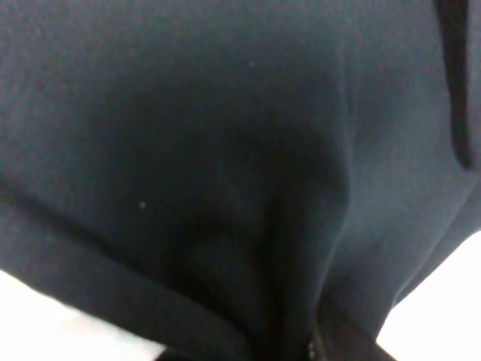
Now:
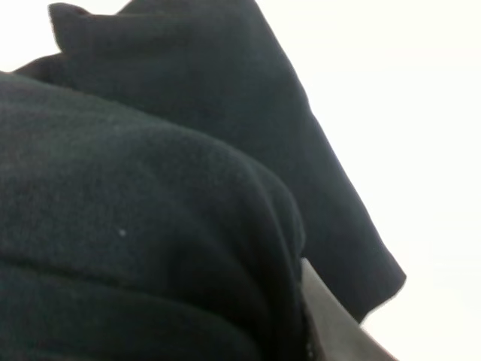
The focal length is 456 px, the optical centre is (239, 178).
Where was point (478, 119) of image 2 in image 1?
out of view
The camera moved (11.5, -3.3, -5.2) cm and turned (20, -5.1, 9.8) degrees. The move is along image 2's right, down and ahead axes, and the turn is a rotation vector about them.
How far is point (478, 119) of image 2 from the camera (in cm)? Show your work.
Same point in image 1: out of view, so can't triangulate
Estimated depth ~ 37.9 cm
